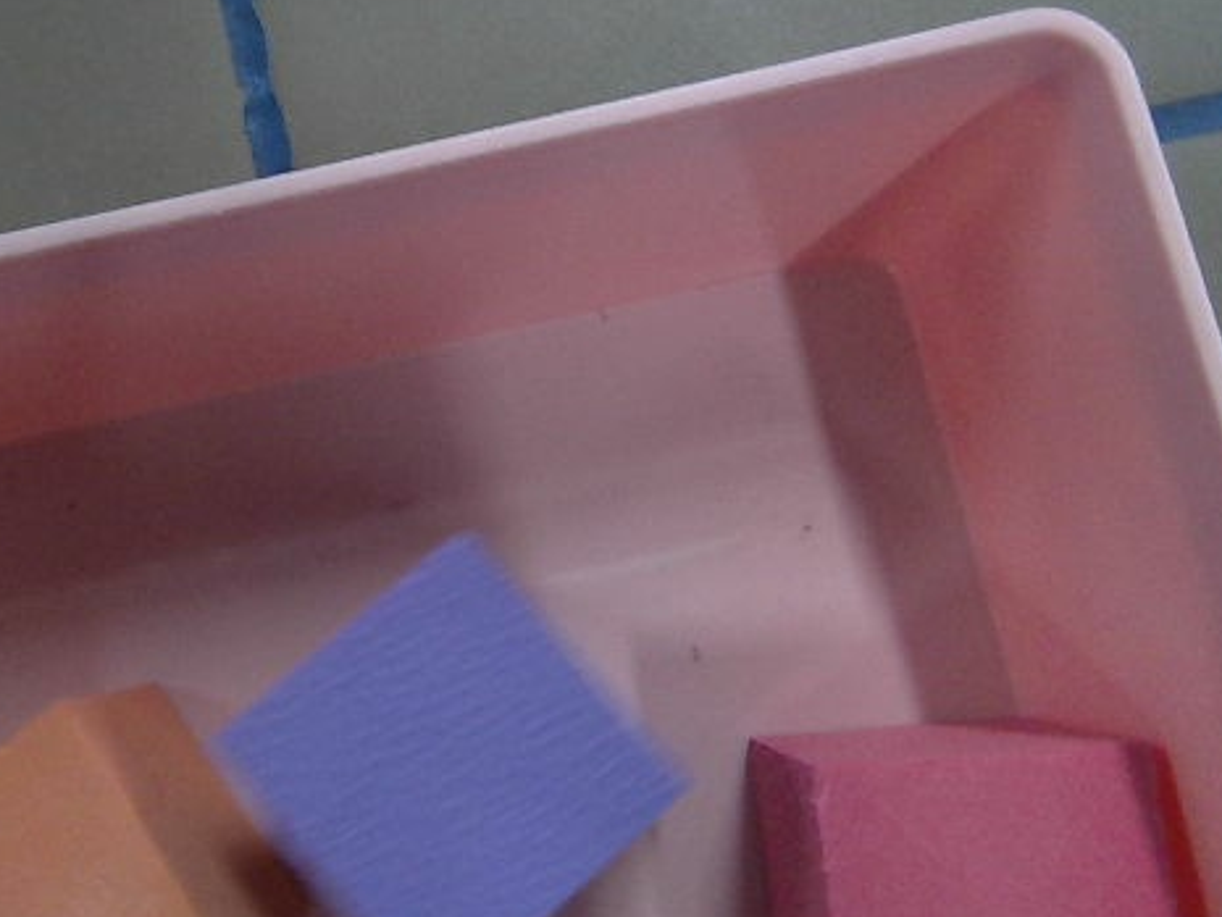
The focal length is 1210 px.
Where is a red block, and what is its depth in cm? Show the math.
Location: (978, 871)
Endpoints: (760, 874), (1197, 874)
Span in the image = 1197 - 760 = 437 px
Actual span ~ 8.6 cm
Distance from the camera = focal length * actual span / span in the image = 1210 * 8.6 / 437 = 23.8 cm
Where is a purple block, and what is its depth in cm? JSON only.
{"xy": [442, 755], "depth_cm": 21.1}
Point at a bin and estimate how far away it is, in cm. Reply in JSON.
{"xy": [453, 161], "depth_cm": 20.1}
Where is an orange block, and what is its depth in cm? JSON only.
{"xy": [30, 871], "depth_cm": 22.0}
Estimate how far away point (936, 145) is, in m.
0.238
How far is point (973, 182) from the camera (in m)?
0.246
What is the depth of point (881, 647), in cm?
28.4
